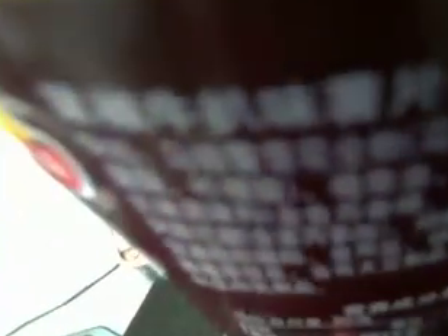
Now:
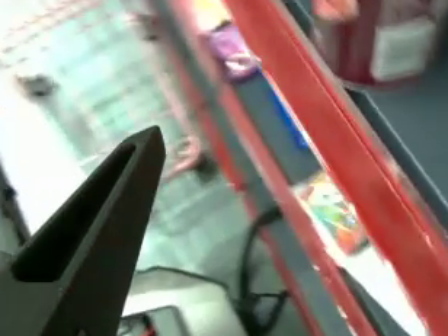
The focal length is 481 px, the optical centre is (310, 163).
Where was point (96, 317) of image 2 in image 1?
on the gripper
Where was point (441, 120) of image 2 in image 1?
out of view
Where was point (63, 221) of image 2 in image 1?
on the gripper
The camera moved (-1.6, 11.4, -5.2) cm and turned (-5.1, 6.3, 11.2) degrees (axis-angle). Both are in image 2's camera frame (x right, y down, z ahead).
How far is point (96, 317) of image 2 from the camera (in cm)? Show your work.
In image 1: it moves with the camera, so can't triangulate
Depth ≈ 9.0 cm
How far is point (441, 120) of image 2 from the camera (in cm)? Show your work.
In image 1: out of view, so can't triangulate
Depth ≈ 23.3 cm
